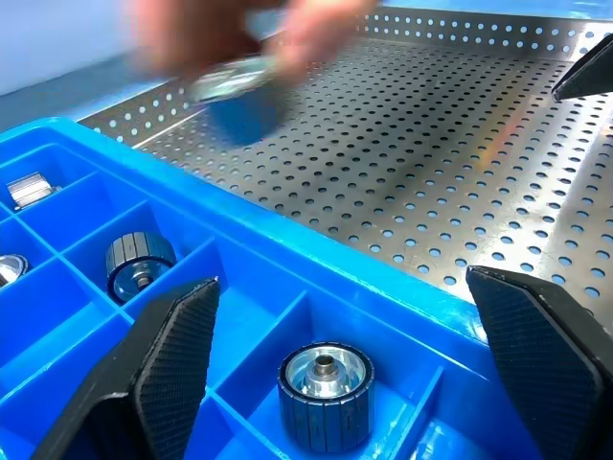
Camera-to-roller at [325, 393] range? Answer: approx. 13.1 cm
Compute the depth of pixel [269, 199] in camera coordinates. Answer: approx. 28.0 cm
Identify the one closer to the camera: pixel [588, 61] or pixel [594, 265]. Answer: pixel [588, 61]
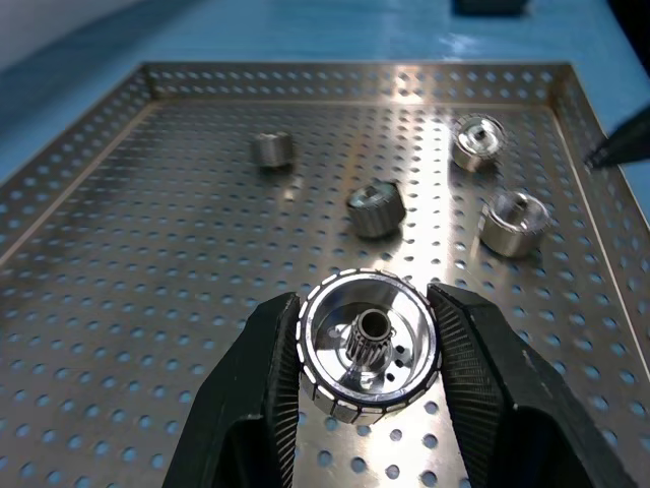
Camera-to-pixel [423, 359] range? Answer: approx. 9.3 cm
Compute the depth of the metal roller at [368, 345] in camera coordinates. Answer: approx. 9.0 cm
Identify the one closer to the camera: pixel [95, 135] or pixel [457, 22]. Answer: pixel [95, 135]
